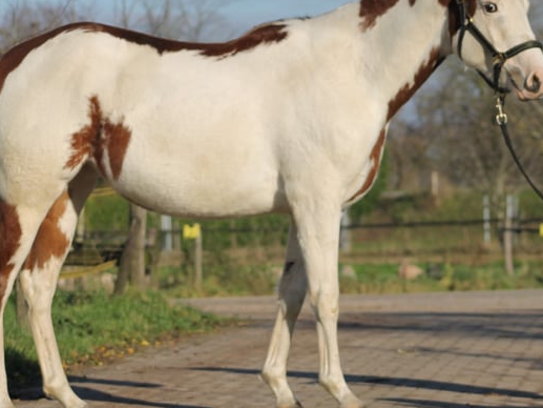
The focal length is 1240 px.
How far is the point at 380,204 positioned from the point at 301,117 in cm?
3814

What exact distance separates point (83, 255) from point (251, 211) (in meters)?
7.76

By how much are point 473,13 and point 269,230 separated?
22.0m

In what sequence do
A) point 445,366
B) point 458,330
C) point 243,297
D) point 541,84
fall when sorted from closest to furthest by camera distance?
point 541,84 → point 445,366 → point 458,330 → point 243,297

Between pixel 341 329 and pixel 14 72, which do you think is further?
pixel 341 329

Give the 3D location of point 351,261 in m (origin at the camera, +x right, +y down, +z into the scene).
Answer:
(2.01, 1.44, 31.25)

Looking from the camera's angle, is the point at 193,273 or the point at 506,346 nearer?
the point at 506,346

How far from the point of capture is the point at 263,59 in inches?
294

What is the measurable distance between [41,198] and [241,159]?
1.29 metres

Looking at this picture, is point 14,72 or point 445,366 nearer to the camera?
point 14,72

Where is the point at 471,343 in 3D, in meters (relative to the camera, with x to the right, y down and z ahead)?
(1.97, 1.37, 12.30)

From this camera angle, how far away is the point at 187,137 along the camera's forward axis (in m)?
7.32

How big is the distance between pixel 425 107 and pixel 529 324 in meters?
20.6

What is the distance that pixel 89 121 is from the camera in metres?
7.47

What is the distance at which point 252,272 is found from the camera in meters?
22.4

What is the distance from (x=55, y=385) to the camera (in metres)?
7.58

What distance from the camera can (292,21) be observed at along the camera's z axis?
7.70 metres

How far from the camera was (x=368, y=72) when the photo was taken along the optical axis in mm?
7429

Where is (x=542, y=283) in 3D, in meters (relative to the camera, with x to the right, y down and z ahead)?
(5.12, 1.50, 23.57)

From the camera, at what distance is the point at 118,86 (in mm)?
7455

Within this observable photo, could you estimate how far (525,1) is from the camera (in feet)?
24.0

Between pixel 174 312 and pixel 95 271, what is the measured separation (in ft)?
3.59

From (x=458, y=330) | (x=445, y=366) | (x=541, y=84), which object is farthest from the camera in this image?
(x=458, y=330)
